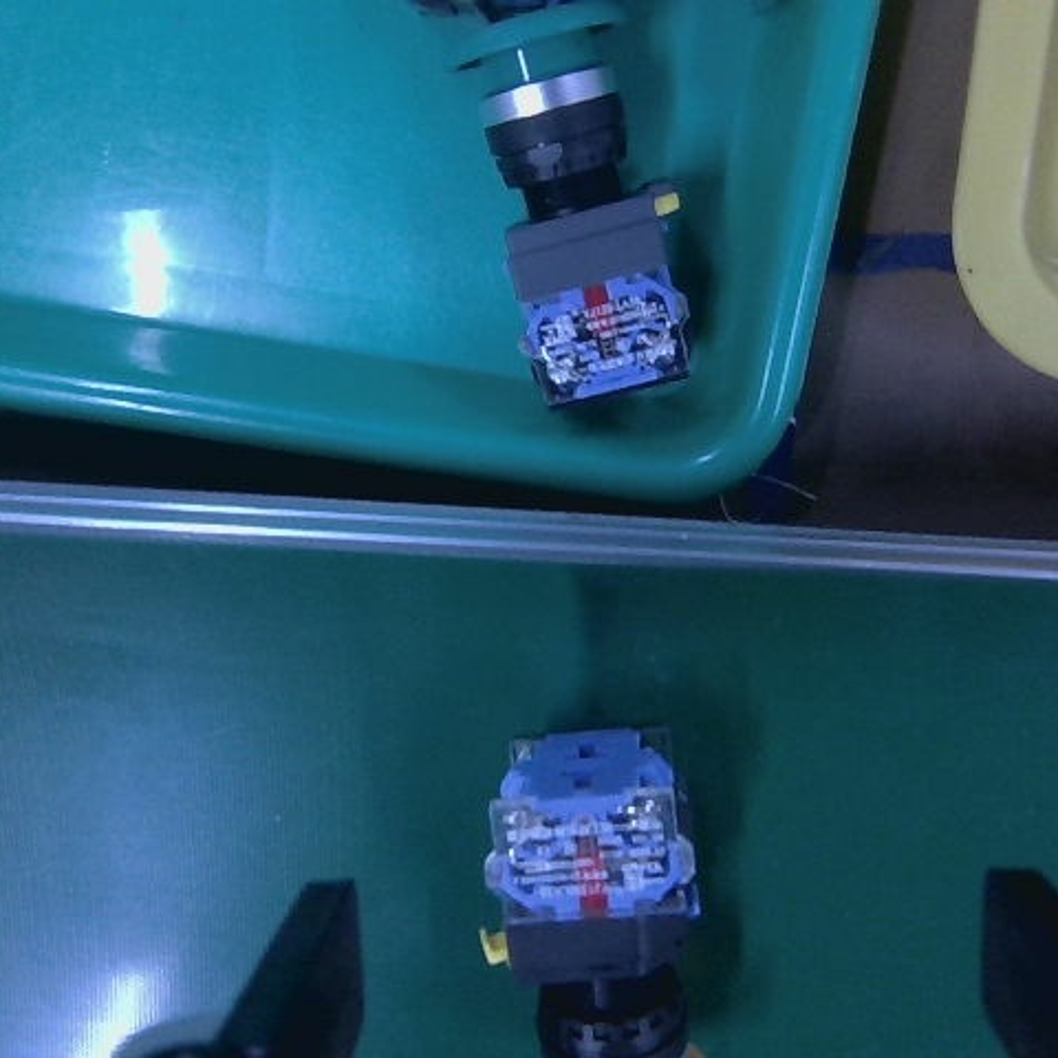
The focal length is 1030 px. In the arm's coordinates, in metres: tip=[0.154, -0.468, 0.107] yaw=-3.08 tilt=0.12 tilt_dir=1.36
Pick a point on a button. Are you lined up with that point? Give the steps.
Button: at (594, 847)
Where the gripper would land: (659, 825)
Error right in the image ≈ -0.012 m
Error up in the image ≈ -0.004 m
Image right, in the arm's axes = (cos(yaw), sin(yaw)) = (cos(-3.08), sin(-3.08)) = (-0.998, -0.062)
Image up, in the arm's axes = (-sin(yaw), cos(yaw)) = (0.062, -0.998)
Move = error right × image right + error up × image up = -0.012 × (-0.998, -0.062) + (-0.004) × (0.062, -0.998) = (0.012, 0.005) m
Target = tip + move = (0.154, -0.468) + (0.012, 0.005) = (0.166, -0.463) m
Length of the move = √(0.012² + 0.005²) = 0.013 m
Lined up (within 0.02 m)? 0.013 < 0.02, so yes
